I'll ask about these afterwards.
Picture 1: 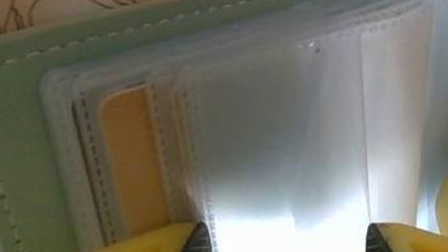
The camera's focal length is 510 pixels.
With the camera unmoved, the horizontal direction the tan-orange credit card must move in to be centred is right.
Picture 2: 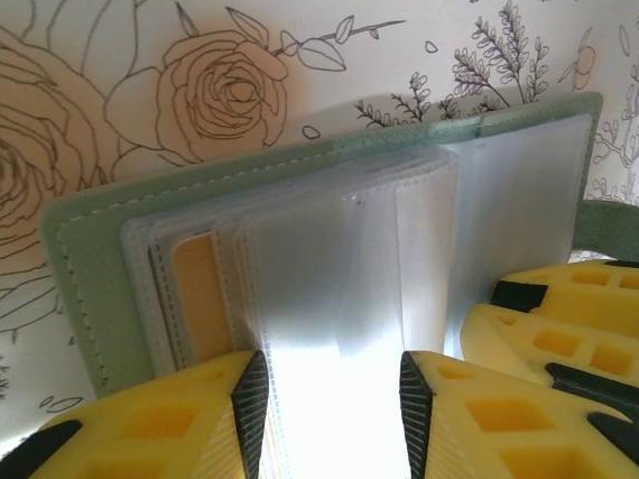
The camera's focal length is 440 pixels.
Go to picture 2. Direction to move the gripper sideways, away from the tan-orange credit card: right.
